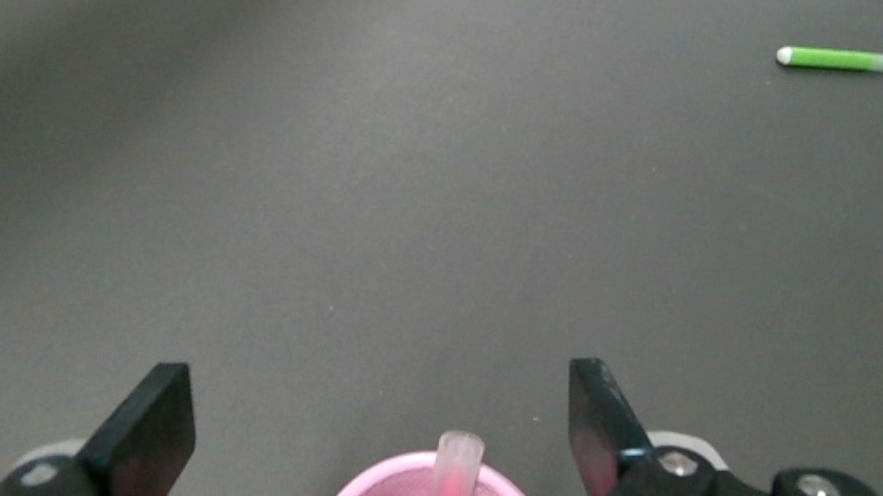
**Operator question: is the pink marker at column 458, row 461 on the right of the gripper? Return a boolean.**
True

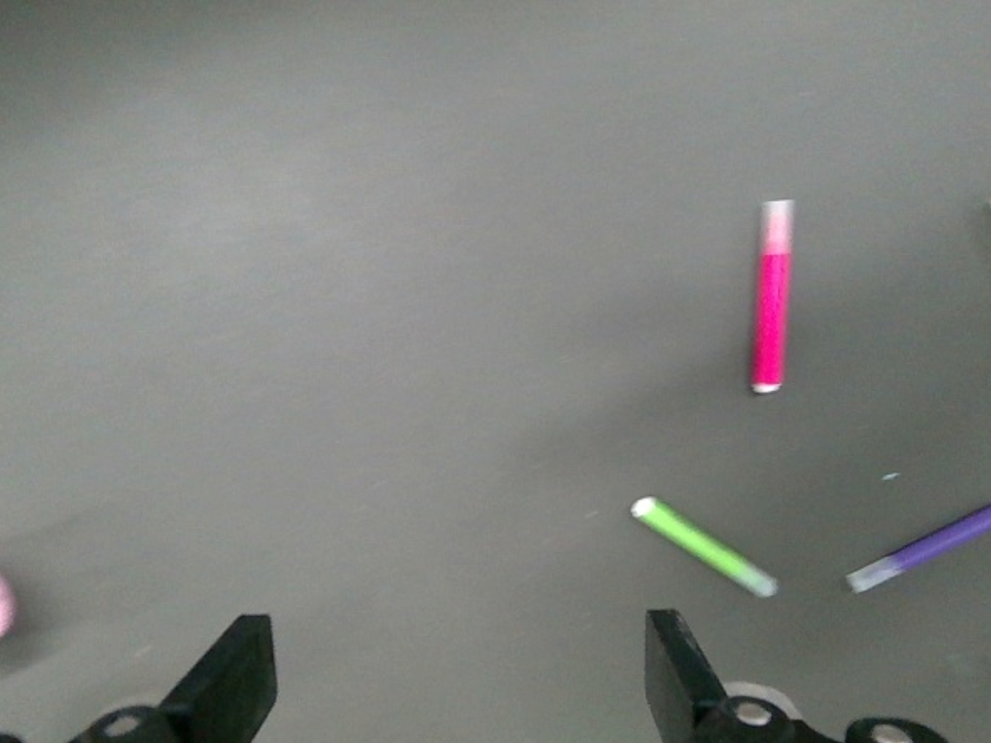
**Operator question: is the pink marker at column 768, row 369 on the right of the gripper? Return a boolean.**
True

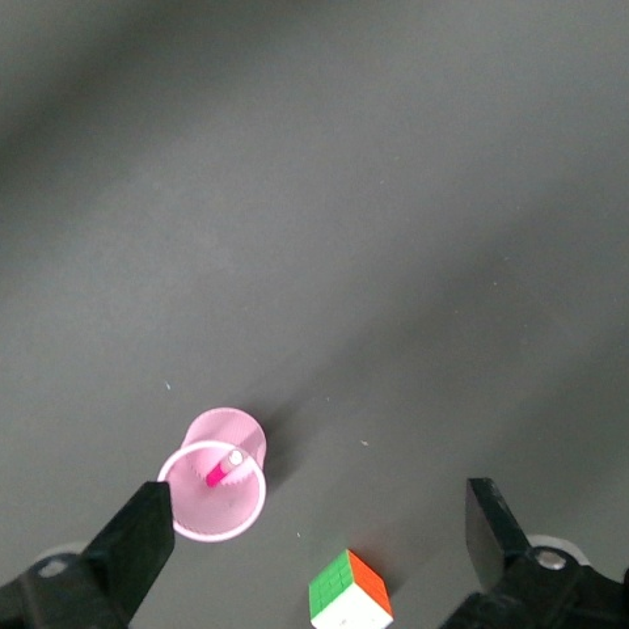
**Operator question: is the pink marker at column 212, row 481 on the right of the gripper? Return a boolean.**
False

